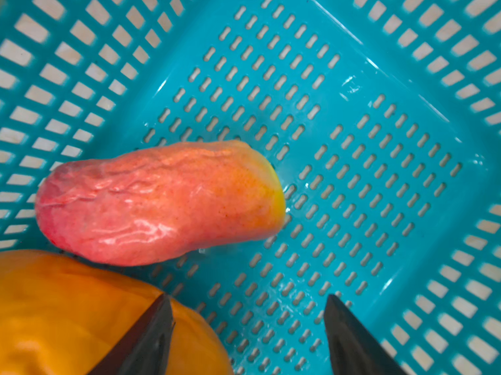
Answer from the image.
the mango at (149,205) maximum length ... 10.9 centimetres
viewer distance to the mango at (149,205) ... 9.4 centimetres
